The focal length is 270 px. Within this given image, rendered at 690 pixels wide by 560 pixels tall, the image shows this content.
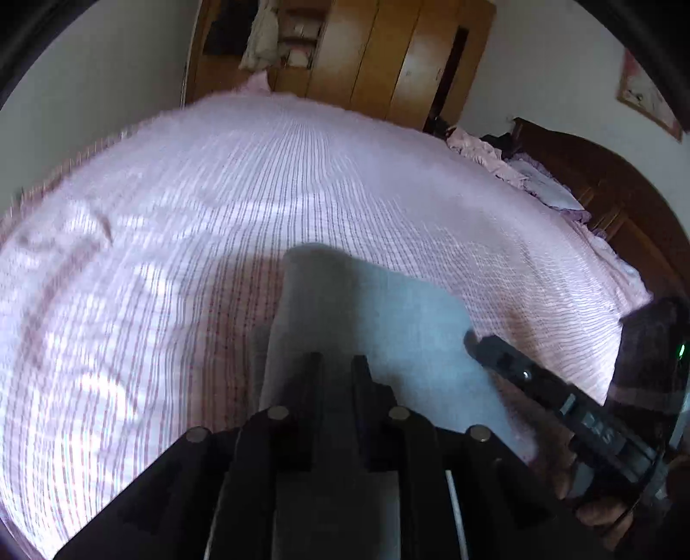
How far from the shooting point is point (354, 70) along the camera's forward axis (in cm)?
174.5

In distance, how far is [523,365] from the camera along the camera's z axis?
143 mm

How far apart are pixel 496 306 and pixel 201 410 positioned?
28.4 centimetres

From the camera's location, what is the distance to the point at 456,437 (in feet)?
0.233

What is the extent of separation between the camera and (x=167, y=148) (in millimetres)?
349

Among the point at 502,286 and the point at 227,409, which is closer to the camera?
the point at 227,409

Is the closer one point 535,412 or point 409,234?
point 535,412

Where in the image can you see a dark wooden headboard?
[604,172]

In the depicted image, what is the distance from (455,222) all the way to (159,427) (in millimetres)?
436

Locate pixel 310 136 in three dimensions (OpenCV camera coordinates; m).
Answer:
(-0.057, -0.365, 0.533)

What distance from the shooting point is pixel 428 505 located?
0.043m

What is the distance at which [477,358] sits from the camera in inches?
6.80

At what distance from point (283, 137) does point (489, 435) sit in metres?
0.587

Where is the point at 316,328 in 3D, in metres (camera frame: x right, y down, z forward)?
(-0.011, 0.020, 0.151)

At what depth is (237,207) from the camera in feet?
0.863

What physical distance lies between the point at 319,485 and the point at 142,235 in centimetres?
25.2

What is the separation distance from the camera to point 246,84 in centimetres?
98.6
